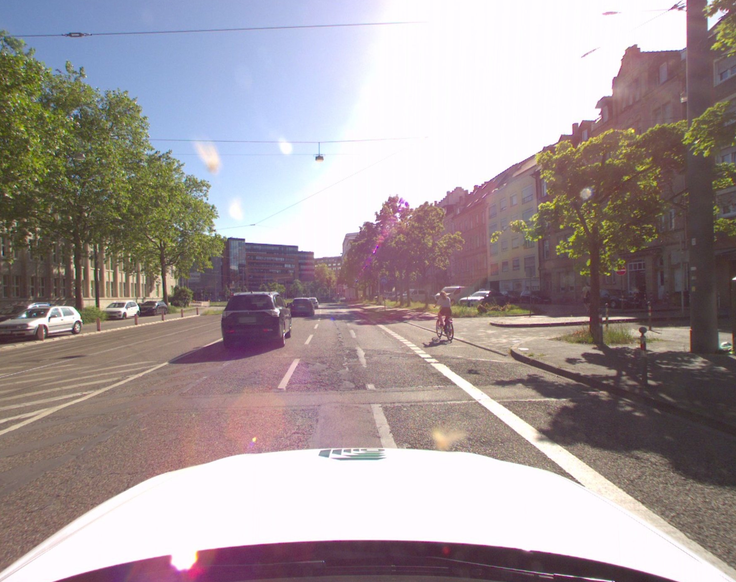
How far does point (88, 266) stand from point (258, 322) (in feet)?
151

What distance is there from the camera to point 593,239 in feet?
37.8

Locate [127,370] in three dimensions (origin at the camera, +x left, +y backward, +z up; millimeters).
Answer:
(5418, -8781, -1761)

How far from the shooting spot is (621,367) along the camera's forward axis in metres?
7.86

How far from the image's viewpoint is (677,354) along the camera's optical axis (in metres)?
8.87

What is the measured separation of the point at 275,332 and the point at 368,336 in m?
4.72

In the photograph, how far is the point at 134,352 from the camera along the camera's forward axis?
11.8 m

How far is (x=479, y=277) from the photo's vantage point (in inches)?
2547

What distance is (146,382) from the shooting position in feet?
24.1

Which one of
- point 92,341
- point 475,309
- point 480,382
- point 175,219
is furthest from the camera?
point 175,219

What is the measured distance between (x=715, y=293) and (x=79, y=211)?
31110mm

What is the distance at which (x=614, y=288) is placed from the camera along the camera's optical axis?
3101cm

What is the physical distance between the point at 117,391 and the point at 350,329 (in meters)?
11.4

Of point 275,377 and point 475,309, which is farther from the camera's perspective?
point 475,309

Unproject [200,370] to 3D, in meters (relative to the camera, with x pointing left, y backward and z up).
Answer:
(3.60, -8.43, -1.68)

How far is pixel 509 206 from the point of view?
179ft

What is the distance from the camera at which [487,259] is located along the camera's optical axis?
6169 cm

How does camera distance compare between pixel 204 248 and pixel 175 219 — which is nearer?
pixel 175 219

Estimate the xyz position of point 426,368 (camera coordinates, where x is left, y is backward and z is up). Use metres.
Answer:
(-1.21, -8.56, -1.62)

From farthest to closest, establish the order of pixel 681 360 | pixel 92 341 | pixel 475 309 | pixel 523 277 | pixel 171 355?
pixel 523 277 > pixel 475 309 > pixel 92 341 > pixel 171 355 > pixel 681 360

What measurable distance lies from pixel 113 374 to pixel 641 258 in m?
38.8

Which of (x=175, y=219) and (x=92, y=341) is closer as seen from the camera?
(x=92, y=341)

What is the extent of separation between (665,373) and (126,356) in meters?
12.6
